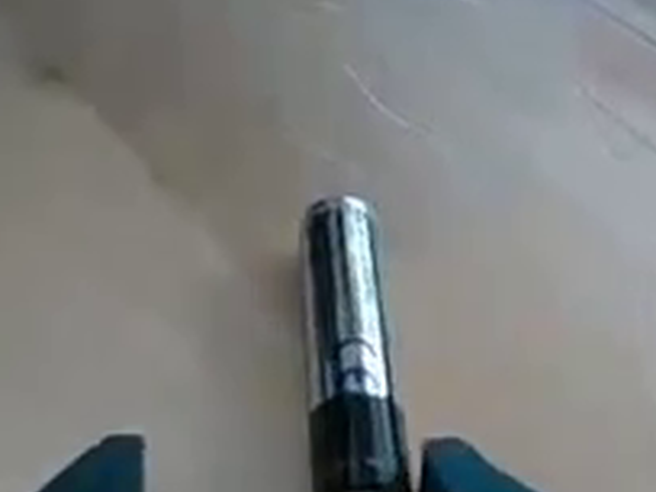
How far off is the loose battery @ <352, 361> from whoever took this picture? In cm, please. 10.9cm
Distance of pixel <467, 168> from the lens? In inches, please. 5.5in
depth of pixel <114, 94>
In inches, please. 5.7in
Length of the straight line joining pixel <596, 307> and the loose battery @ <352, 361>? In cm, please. 3.1cm
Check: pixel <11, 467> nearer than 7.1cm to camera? No
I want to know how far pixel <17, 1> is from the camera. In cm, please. 16.1cm
